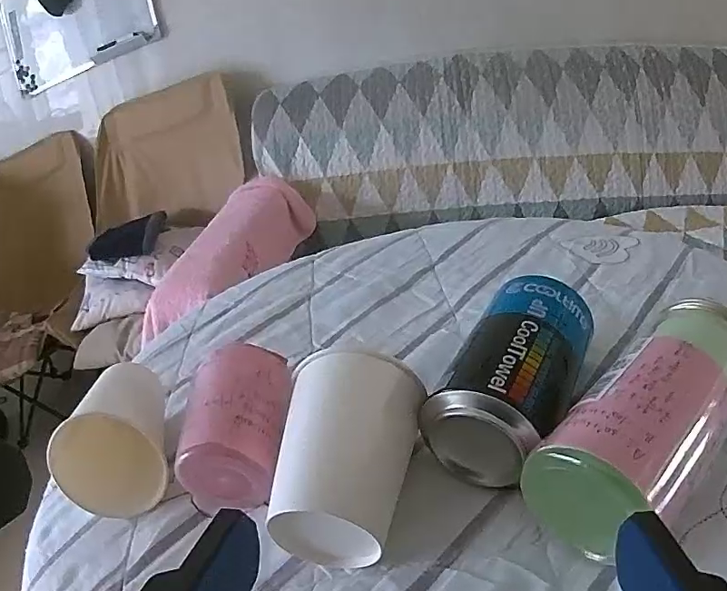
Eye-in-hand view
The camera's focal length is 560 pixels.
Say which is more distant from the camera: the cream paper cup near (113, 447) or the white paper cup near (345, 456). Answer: The cream paper cup.
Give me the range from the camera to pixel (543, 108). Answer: Approximately 128.7 centimetres.
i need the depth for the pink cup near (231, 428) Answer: Approximately 27.1 centimetres.
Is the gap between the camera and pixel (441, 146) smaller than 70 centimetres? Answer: No.
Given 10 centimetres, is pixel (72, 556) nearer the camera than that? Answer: No.
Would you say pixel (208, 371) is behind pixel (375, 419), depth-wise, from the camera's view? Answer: Yes.
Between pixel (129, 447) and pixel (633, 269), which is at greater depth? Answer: Pixel (633, 269).
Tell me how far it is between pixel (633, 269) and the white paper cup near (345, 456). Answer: Approximately 29.1 centimetres.
